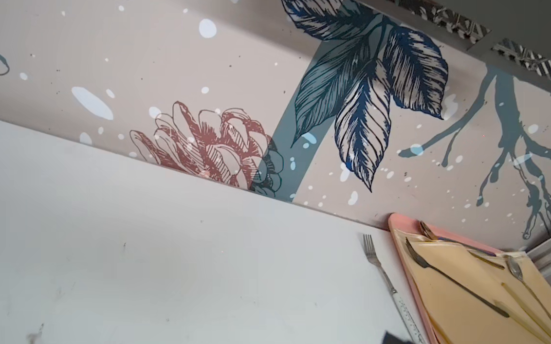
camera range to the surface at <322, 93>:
0.517 metres
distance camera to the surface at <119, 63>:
0.427 metres
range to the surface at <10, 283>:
0.291 metres
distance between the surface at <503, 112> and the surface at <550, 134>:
0.114 metres
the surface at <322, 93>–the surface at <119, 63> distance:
0.298 metres
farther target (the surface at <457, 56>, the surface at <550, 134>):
the surface at <550, 134>
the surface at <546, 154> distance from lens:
0.670 metres
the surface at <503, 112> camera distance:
0.594 metres
